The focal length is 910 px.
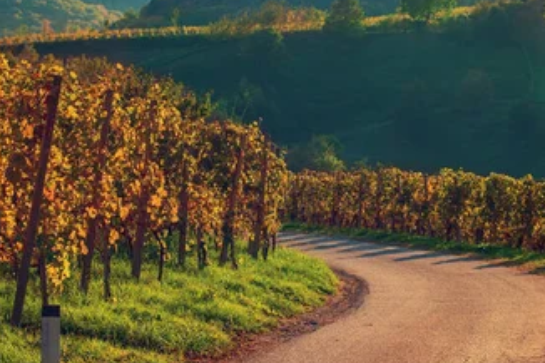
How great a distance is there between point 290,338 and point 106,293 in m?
3.70

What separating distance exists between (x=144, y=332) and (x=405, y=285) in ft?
48.4

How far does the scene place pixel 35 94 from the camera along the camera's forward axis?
1439 cm

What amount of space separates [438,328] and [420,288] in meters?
8.32

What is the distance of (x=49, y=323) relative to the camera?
36.3 ft

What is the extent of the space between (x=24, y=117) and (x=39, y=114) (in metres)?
0.24

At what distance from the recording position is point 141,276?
1991 cm

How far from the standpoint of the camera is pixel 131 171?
1960cm

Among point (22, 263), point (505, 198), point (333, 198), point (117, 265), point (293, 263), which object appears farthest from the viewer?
point (333, 198)

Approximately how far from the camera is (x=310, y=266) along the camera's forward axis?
29441mm

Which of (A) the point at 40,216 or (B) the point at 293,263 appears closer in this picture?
(A) the point at 40,216

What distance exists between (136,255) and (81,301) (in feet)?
11.3

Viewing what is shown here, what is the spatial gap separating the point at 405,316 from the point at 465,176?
29.6 metres

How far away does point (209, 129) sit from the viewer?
86.3 ft

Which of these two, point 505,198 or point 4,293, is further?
point 505,198

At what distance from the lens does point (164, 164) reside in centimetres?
2269

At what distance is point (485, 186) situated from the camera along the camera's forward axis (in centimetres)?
4740

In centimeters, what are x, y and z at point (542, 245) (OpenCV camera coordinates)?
(1320, 311, 4410)

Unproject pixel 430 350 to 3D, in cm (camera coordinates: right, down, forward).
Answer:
(288, 307, 1663)

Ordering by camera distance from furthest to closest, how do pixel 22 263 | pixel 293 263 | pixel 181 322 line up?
pixel 293 263 → pixel 181 322 → pixel 22 263

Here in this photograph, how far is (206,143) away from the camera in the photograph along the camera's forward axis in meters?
25.9

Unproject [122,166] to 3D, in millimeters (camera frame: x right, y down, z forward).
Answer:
(-3065, -315, 18827)

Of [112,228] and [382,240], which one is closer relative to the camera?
[112,228]
